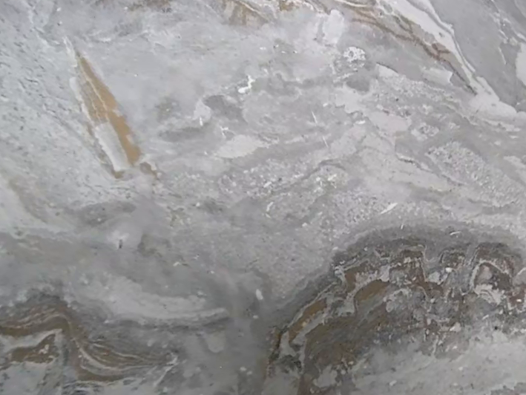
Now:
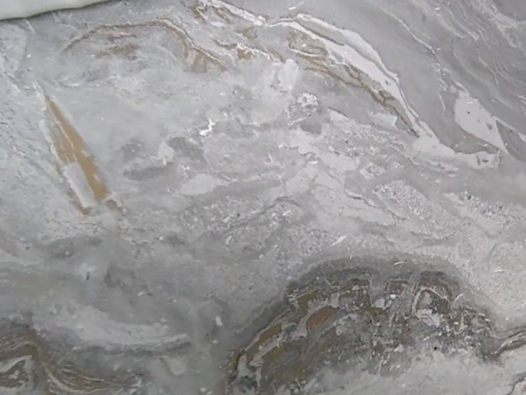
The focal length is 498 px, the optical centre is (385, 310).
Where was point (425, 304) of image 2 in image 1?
[484, 279]
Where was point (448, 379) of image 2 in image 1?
[510, 362]
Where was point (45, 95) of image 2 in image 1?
[76, 51]
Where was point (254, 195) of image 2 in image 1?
[296, 158]
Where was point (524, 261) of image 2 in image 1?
out of view
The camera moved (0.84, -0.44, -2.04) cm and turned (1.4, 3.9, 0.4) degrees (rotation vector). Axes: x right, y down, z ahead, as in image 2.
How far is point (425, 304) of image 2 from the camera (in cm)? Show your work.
Match in image 1: (484, 279)
Lens distortion: small
With the camera's turn undone = (484, 279) rotated by (-1.4, -3.9, -0.4) degrees = (449, 291)
Parallax in x = 449 - 425 = 24 px
Pixels from centre = 449 - 385 = 64 px
Depth = (focal length · move right - pixels from centre · move ahead) / parallax = (498 · 0.84 - 64 · (-2.04)) / 24 = (418.32 - (-130.56)) / 24 = 548.88 / 24 = 22.9 cm
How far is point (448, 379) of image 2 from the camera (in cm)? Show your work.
Match in image 1: (510, 362)
Lens distortion: small
With the camera's turn undone = (510, 362) rotated by (-1.4, -3.9, -0.4) degrees = (475, 373)
Parallax in x = 475 - 448 = 27 px
Pixels from centre = 475 - 385 = 90 px
Depth = (focal length · move right - pixels from centre · move ahead) / parallax = (498 · 0.84 - 90 · (-2.04)) / 27 = (418.32 - (-183.6)) / 27 = 601.92 / 27 = 22.3 cm
